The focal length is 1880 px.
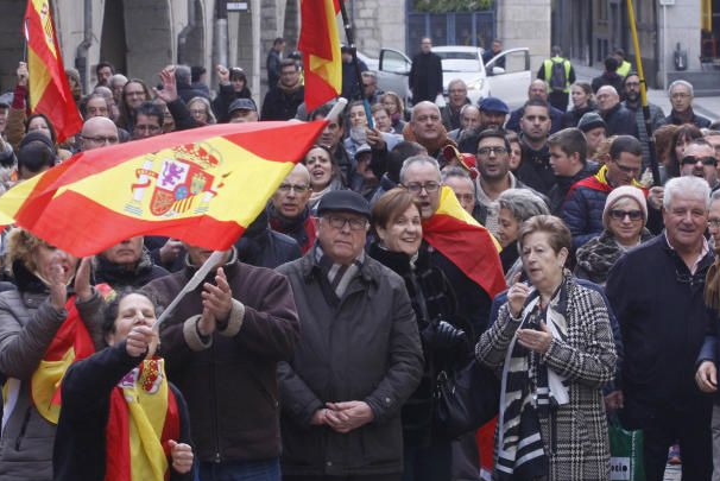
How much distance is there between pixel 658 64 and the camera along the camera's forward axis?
49065mm

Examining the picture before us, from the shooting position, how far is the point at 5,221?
20.2 ft

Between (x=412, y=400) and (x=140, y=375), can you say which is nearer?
(x=140, y=375)

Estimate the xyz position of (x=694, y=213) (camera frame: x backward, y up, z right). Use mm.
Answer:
(-7720, 112, 1378)

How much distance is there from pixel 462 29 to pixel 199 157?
144 ft

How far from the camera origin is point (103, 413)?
19.6 feet

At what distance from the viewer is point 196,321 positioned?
6.52 metres

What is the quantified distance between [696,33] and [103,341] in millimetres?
43266

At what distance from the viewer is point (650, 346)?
7.83 m

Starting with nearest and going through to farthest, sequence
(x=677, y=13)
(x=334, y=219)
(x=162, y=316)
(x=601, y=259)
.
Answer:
(x=162, y=316) < (x=334, y=219) < (x=601, y=259) < (x=677, y=13)

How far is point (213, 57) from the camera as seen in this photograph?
29.4 metres

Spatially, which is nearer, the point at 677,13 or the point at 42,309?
the point at 42,309

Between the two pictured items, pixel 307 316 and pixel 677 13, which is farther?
pixel 677 13

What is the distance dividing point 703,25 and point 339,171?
3859cm

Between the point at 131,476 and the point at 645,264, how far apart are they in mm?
2752

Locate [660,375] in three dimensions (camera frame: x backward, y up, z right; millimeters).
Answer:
(-7828, -565, 1250)

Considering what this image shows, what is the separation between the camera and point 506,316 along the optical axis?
6996mm

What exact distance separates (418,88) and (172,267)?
1555 centimetres

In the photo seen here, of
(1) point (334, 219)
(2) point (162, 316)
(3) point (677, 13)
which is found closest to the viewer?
(2) point (162, 316)

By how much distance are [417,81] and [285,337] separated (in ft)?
57.8

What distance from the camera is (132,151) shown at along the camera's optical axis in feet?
20.0

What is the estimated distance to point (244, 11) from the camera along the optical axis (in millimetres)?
31147

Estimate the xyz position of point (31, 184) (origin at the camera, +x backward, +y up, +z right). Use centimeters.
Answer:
(-636, 19, -111)
